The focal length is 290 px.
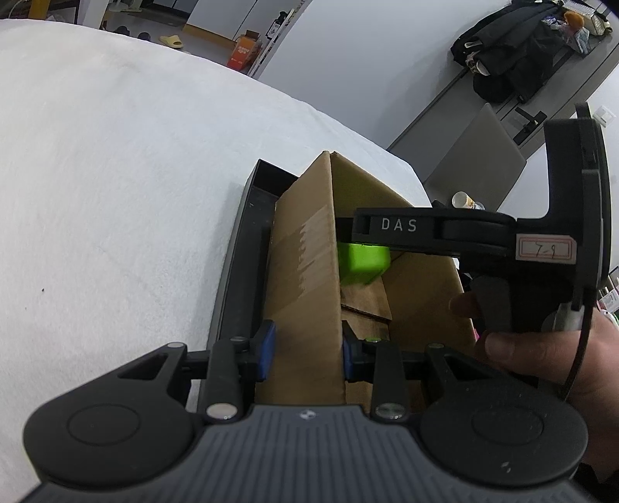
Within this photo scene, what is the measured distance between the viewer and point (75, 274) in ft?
0.489

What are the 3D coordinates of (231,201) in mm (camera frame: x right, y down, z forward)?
(-79, -60, 281)

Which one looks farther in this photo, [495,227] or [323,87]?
[323,87]

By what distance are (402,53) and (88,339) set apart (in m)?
1.676

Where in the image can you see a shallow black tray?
(247, 231)

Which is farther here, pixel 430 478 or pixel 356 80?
pixel 356 80

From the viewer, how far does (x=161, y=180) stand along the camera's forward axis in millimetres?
240

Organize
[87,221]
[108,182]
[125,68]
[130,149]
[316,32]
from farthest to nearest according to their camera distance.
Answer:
1. [316,32]
2. [125,68]
3. [130,149]
4. [108,182]
5. [87,221]

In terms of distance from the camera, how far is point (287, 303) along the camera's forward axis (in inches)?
6.86

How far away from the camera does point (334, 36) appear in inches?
43.89

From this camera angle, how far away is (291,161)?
15.67 inches

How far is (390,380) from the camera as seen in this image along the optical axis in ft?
0.249

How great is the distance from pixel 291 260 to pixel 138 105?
29.9cm

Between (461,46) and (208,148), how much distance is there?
1.474 metres

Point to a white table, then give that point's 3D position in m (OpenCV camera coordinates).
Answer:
(115, 174), at (-0.178, -0.079, 0.211)

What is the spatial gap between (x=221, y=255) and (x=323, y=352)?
142mm

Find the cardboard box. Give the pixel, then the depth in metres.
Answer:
[305, 279], 0.167 metres

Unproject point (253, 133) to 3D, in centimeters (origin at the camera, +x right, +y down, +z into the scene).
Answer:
(-8.3, -18.6, 38.8)

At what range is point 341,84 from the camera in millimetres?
1338

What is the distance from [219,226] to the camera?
252 mm
